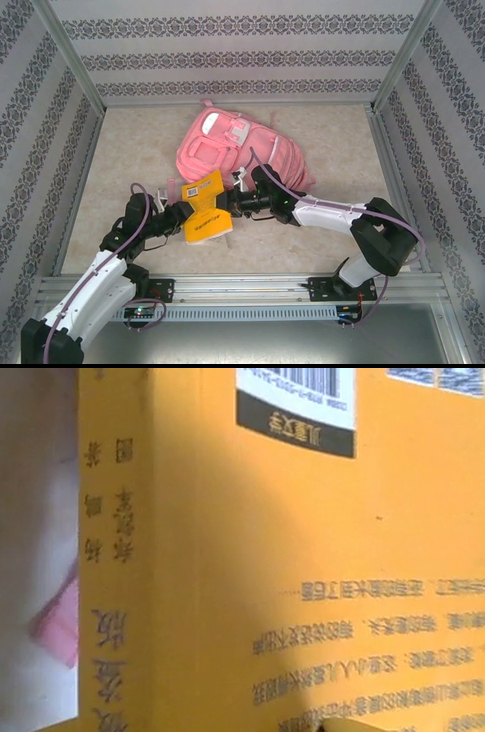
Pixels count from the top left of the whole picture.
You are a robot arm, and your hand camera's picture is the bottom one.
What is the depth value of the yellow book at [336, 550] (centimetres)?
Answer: 9.6
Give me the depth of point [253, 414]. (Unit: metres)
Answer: 0.077
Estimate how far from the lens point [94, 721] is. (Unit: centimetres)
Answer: 6.5
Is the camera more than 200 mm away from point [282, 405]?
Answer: No
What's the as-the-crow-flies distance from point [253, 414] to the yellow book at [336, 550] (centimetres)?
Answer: 3.0
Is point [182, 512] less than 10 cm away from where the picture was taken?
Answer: Yes
